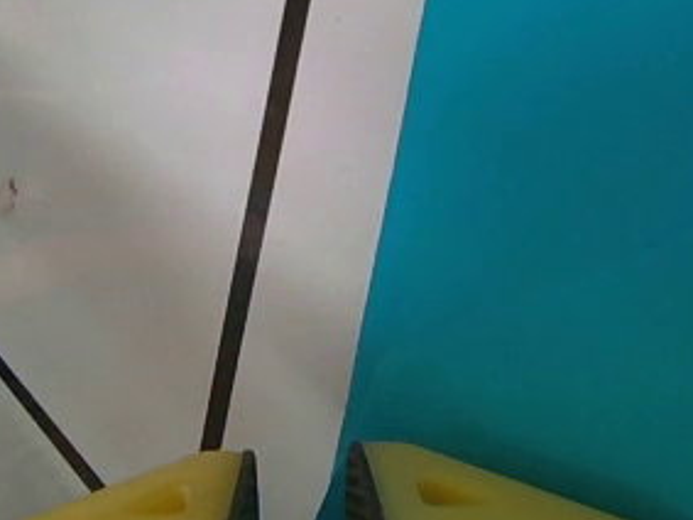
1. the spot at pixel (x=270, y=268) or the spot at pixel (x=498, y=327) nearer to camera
the spot at pixel (x=498, y=327)
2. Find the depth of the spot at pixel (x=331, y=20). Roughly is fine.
10 centimeters
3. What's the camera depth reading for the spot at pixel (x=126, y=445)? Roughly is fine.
14 centimeters
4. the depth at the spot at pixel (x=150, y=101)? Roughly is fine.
13 centimeters
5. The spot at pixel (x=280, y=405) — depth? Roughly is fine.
12 centimeters
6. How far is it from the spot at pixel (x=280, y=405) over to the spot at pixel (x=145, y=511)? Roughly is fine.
4 centimeters
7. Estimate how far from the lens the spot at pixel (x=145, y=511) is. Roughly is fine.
8 centimeters
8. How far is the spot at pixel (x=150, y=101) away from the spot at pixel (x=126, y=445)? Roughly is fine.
5 centimeters
